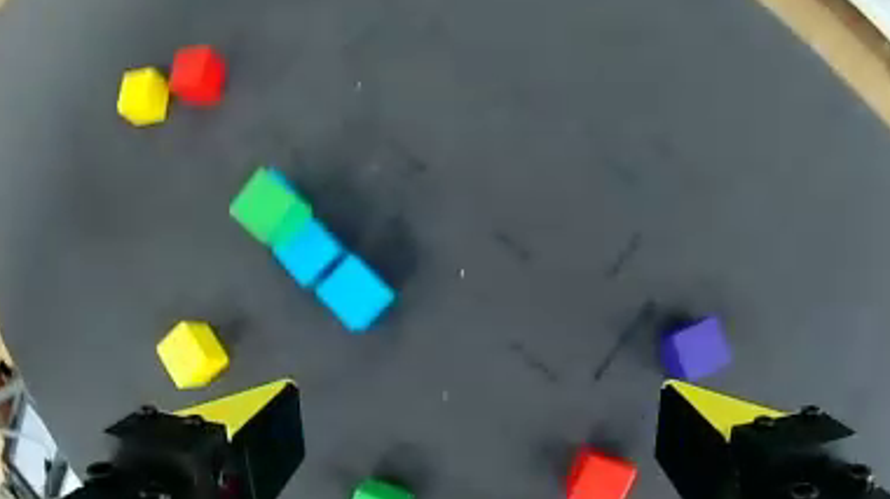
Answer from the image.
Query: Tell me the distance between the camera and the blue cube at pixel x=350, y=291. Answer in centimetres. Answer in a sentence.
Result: Looking through the camera, the blue cube at pixel x=350, y=291 is about 26.3cm away.
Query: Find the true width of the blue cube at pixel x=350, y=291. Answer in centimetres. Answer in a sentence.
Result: The physical width of the blue cube at pixel x=350, y=291 comes out to 3.5cm.
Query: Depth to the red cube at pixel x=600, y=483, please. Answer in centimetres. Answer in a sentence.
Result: Along the camera's viewing axis, the red cube at pixel x=600, y=483 is 23.9cm out.
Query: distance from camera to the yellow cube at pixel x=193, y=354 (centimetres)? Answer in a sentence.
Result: Relative to the camera, the yellow cube at pixel x=193, y=354 sits at a depth of 25.0cm.
